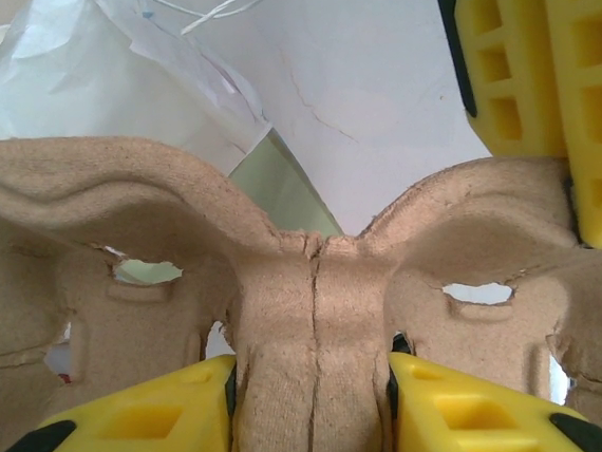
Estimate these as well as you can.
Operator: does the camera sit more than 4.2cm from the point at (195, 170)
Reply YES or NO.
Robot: YES
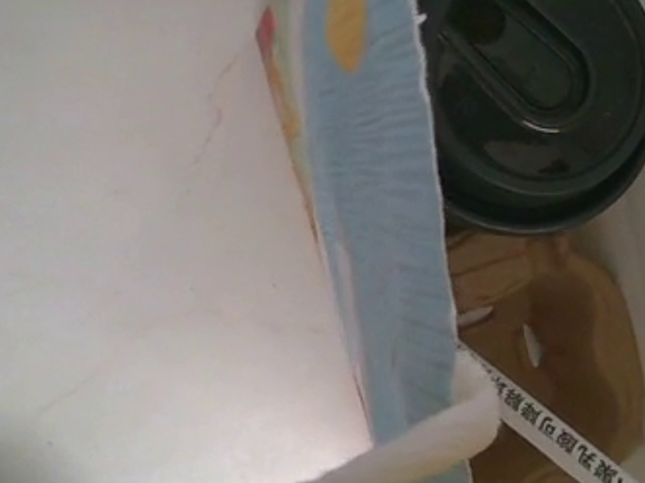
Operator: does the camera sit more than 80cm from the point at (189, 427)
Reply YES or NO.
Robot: NO
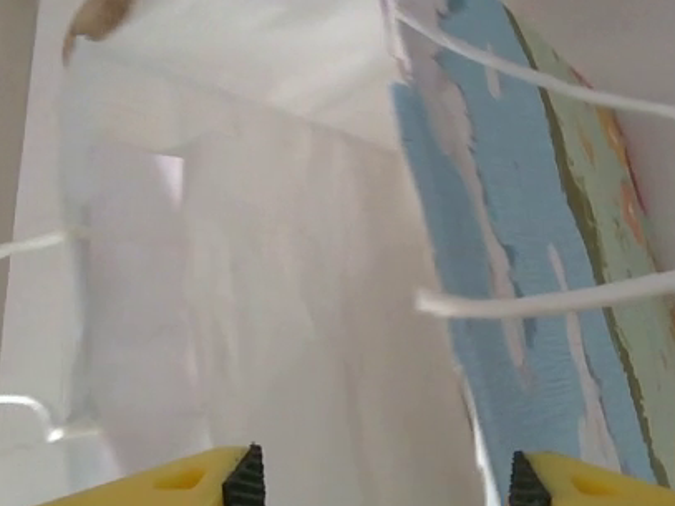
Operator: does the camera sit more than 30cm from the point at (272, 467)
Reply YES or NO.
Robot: NO
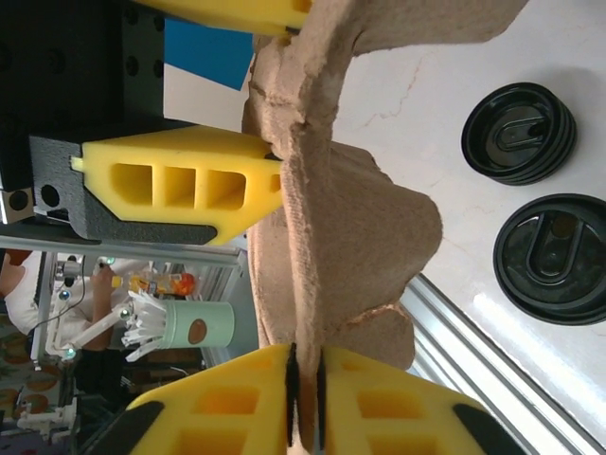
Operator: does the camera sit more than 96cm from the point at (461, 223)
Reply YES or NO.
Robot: NO
